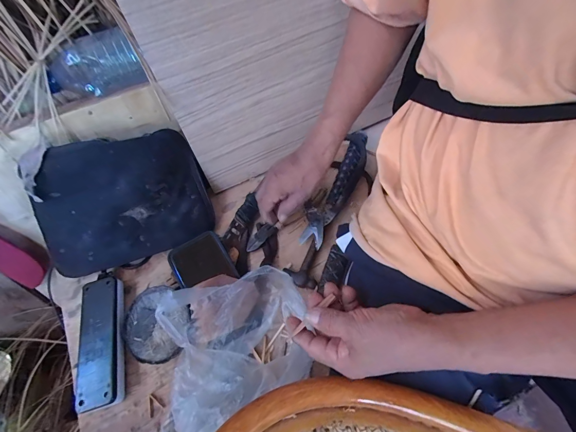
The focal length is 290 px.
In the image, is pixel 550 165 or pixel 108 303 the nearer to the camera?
pixel 550 165

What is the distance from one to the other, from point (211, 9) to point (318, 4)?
0.158m

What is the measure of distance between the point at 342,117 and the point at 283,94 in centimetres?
15.9

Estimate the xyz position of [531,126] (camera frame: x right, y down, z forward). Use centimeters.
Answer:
(16.5, -6.1, 19.8)

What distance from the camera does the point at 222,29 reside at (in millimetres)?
403

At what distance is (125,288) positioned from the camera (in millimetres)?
451

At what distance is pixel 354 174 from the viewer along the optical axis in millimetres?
492

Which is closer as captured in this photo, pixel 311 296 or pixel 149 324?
pixel 311 296

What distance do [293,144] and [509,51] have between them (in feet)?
1.244

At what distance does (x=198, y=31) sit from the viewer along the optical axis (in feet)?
1.292

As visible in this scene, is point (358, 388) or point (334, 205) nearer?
point (358, 388)

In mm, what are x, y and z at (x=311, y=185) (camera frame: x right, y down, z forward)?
(31, -40, 384)

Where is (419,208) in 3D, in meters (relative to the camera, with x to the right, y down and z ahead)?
(0.136, -0.008, 0.301)

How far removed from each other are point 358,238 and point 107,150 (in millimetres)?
355

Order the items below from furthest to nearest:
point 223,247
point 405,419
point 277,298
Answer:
point 223,247 → point 277,298 → point 405,419

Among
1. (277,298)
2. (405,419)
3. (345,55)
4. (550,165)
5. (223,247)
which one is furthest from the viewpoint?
(223,247)

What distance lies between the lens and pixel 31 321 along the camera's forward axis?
2.133 ft

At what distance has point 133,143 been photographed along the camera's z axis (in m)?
0.421

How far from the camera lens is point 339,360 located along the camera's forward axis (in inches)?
10.62

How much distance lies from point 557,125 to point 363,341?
0.210 metres

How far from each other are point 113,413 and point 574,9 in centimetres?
55.2

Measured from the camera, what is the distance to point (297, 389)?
275 millimetres

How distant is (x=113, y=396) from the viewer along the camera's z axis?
1.180ft
